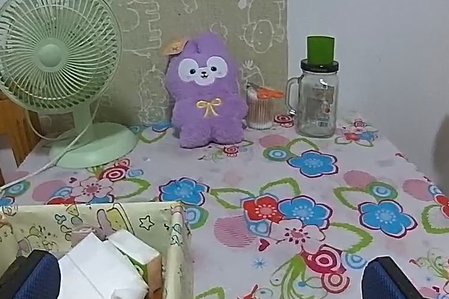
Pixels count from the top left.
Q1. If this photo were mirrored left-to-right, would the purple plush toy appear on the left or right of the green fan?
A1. left

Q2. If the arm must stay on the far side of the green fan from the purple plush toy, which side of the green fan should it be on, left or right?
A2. left

